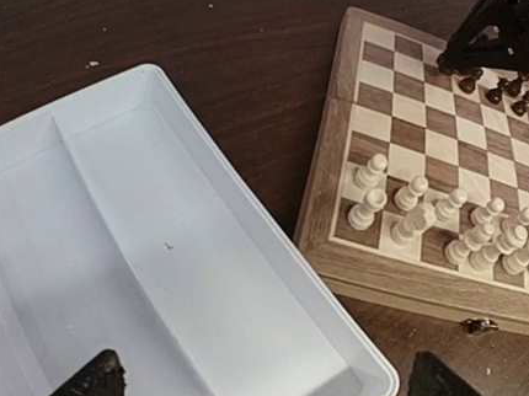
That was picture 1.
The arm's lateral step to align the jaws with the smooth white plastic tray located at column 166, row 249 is 6.4 centimetres left.
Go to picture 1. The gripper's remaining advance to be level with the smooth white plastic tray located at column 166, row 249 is 14.5 centimetres.
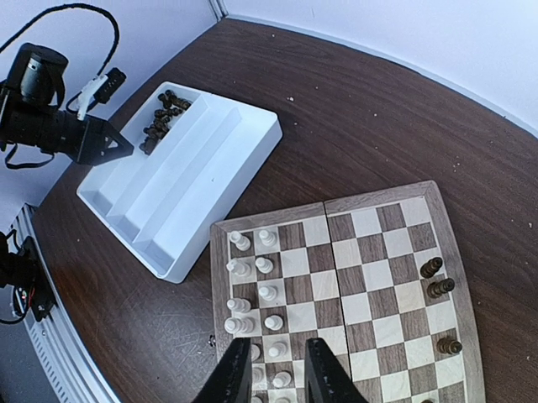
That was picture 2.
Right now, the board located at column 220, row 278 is 24.1 centimetres from the gripper tips.
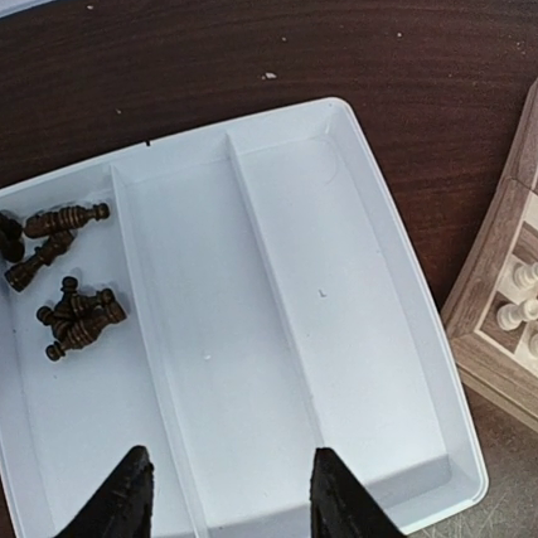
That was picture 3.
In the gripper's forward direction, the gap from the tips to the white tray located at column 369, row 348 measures 14.0 centimetres.
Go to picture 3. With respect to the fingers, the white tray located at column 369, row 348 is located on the right.
